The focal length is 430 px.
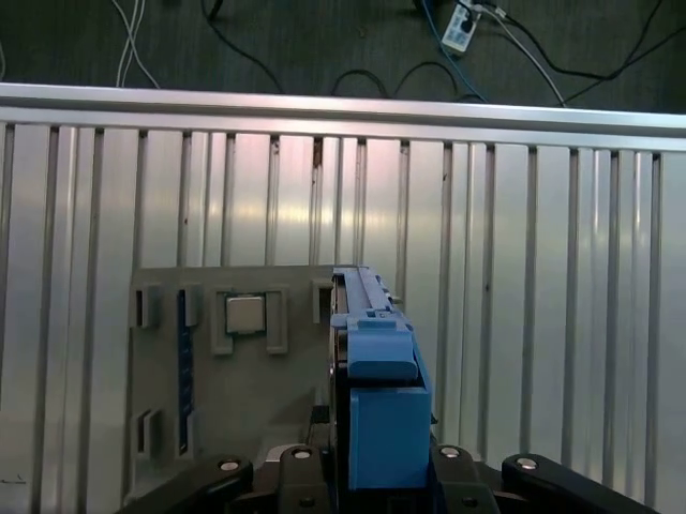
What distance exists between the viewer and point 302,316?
37.6 centimetres

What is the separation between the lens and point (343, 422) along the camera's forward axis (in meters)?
0.12

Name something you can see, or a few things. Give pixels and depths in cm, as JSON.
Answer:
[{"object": "disk", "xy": [375, 396], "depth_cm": 10.7}, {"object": "small chip", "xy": [248, 313], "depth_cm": 36.7}]

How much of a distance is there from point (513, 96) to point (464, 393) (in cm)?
113.6

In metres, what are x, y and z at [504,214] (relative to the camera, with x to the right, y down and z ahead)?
(0.152, -0.044, 0.393)

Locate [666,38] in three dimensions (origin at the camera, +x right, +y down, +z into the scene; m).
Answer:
(0.993, -0.684, 1.285)

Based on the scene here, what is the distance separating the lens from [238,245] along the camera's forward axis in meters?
0.39

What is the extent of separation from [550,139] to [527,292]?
14.5 centimetres

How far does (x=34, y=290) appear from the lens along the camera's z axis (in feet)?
1.24

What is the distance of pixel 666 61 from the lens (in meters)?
1.28

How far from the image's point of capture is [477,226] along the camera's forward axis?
39.3cm

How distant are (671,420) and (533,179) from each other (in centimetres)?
25.9

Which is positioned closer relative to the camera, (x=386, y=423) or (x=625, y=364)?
(x=386, y=423)

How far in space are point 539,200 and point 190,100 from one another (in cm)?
33.6

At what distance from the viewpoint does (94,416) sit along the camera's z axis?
37.7cm

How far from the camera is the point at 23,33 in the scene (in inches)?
48.30

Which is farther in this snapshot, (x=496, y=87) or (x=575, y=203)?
(x=496, y=87)

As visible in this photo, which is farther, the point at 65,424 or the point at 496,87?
the point at 496,87
